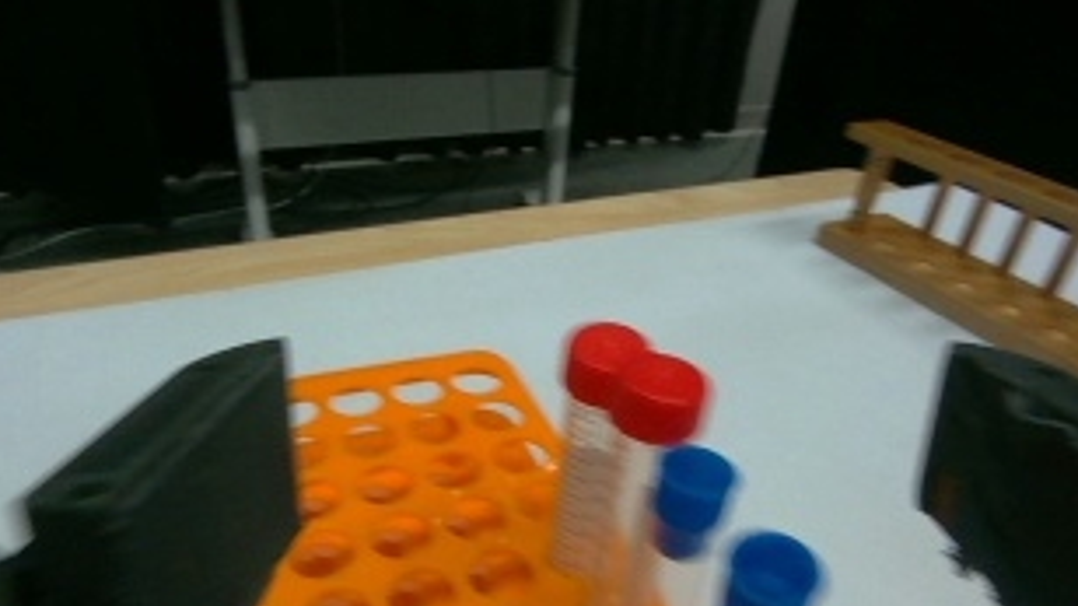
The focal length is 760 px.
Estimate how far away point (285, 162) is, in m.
2.15
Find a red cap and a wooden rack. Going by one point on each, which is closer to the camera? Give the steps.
Red cap: pixel (666, 387), depth ≈ 15.5 cm
Wooden rack: pixel (1020, 310), depth ≈ 44.3 cm
Depths: 15.5 < 44.3
Closer: red cap
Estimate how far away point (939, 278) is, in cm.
47.0
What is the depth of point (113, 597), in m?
0.06
